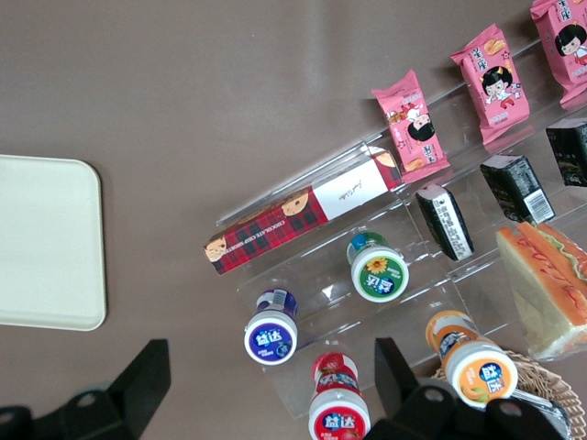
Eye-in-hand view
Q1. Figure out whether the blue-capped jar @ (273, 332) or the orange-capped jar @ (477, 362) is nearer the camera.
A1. The orange-capped jar.

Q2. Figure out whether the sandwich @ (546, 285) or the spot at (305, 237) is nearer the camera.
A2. The sandwich @ (546, 285).

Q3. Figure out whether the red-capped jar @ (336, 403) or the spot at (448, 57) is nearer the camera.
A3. The red-capped jar @ (336, 403).

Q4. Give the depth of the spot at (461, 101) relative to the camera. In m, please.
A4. Roughly 0.466 meters.

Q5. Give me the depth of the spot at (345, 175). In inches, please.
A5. Roughly 15.1 inches.

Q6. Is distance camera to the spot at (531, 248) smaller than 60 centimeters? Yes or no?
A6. Yes.

